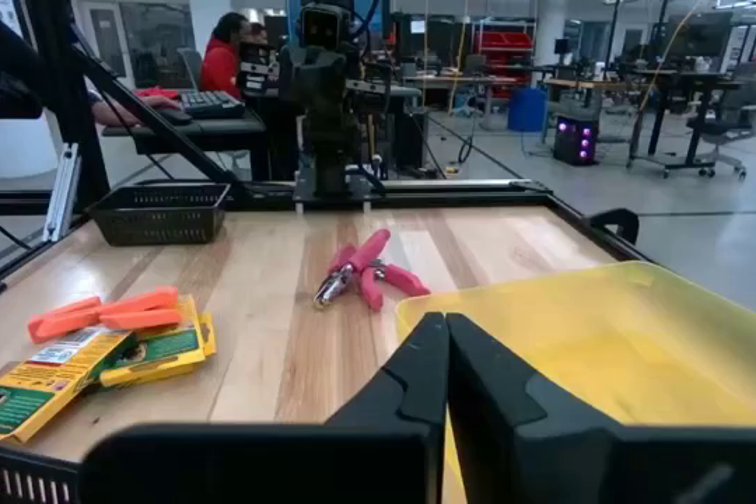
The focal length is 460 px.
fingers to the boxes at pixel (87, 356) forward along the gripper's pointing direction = 7.4 inches
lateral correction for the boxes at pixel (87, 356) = left
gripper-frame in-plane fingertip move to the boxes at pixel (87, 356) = 9.6 inches to the left, 5.2 inches down
